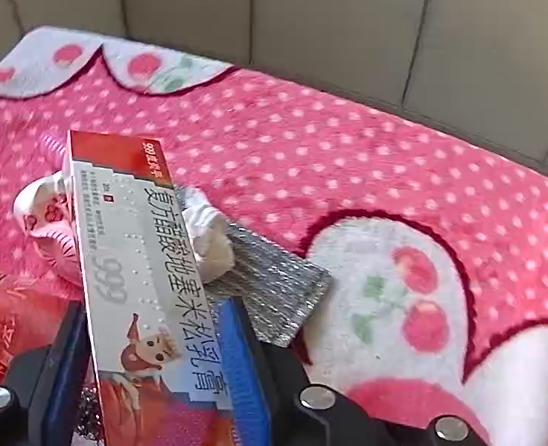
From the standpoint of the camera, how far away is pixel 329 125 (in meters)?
0.333

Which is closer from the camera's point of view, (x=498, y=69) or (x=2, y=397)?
(x=2, y=397)

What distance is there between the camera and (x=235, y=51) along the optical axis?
1104 mm

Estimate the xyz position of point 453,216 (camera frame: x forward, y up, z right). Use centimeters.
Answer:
(29.7, 0.3, 12.4)

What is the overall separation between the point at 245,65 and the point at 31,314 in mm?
1044

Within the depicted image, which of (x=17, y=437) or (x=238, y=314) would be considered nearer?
(x=17, y=437)

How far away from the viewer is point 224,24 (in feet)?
3.461

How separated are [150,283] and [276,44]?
103.1cm

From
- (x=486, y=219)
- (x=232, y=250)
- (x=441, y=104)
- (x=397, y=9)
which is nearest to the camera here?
(x=232, y=250)

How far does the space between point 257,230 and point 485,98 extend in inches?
34.98

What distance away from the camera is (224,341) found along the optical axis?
0.373 ft

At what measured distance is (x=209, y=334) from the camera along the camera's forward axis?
0.119 m

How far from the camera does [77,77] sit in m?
0.354

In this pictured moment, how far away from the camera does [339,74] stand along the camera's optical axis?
1.055 meters

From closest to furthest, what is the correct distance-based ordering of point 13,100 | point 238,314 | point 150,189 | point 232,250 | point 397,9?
point 238,314 → point 150,189 → point 232,250 → point 13,100 → point 397,9

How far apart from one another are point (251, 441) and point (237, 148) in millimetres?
257

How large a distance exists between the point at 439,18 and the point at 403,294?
80.7 centimetres

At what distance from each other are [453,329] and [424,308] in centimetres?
2.2

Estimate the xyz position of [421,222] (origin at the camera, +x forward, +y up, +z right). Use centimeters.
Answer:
(29.3, -0.1, 9.8)

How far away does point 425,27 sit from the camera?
0.888 metres

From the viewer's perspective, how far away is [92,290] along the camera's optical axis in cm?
11.1

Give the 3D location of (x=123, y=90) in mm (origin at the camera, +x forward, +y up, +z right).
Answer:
(346, 108, -120)

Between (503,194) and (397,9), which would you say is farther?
(397,9)
